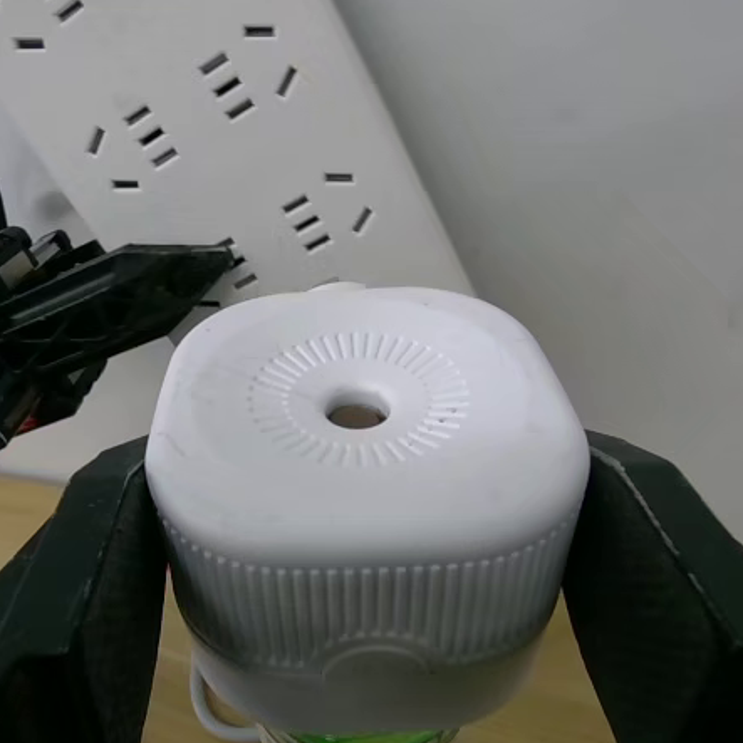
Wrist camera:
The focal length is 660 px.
What would the coordinates of the power strip be in the camera's reference frame (x right, y forward, z up), in inches? [-1.1, 7.3, 3.1]
